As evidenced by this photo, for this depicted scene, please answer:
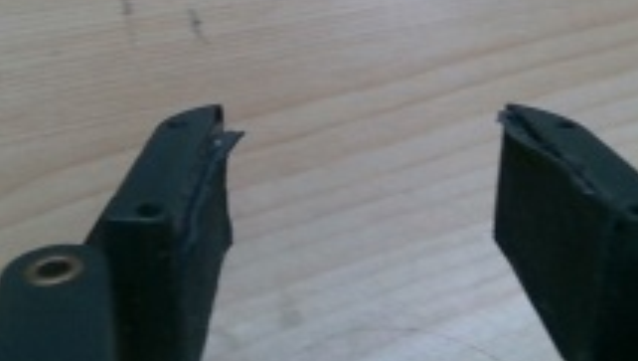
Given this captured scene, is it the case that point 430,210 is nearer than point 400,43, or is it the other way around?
point 430,210

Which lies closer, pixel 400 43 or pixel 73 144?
pixel 73 144

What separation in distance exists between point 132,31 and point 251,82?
0.144ft

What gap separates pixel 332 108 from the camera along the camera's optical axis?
0.198m

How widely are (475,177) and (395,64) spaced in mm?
46

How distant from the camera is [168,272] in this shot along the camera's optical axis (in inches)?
2.92

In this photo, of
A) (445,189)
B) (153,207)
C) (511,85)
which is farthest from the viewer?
(511,85)

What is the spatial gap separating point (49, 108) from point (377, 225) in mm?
101

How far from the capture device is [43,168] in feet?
0.581

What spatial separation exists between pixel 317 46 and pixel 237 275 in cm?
8.3

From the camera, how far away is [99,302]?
65 millimetres

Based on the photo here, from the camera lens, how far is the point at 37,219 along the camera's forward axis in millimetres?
170

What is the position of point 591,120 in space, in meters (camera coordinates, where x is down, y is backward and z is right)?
(-0.019, -0.207, 0.086)

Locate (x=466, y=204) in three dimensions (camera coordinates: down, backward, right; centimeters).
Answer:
(0.6, -18.6, 4.2)

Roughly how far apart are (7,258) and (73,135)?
0.039 metres

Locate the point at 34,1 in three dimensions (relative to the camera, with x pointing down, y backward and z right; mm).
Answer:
(-59, -207, -95)

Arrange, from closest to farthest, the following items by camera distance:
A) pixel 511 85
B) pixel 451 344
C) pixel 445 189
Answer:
pixel 451 344
pixel 445 189
pixel 511 85

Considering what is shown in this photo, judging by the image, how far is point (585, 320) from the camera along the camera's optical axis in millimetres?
80

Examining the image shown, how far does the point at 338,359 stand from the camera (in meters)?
0.161

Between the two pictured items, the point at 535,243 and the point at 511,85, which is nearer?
the point at 535,243

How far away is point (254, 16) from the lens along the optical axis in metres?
0.214

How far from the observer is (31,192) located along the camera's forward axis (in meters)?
0.173
